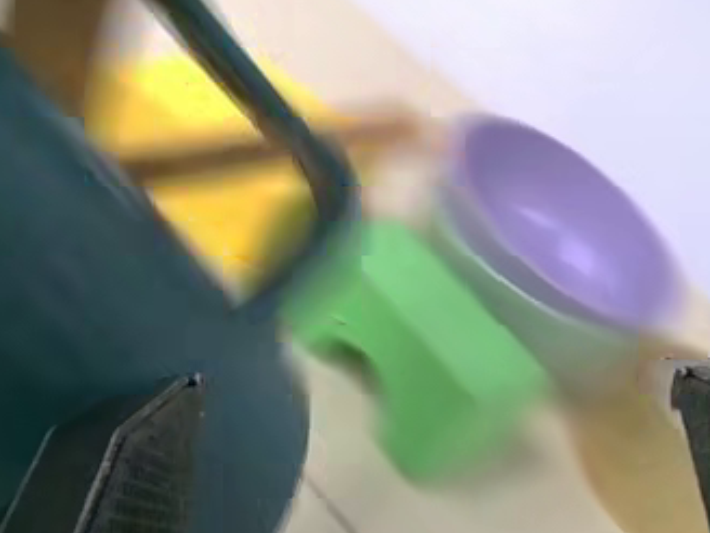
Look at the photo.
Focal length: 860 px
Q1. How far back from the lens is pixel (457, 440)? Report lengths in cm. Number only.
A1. 33.2

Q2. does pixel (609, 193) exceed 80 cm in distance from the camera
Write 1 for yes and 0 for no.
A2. 0

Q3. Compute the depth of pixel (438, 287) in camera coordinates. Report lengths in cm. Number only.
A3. 36.1

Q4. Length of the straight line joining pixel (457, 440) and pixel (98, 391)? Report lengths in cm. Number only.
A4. 26.0

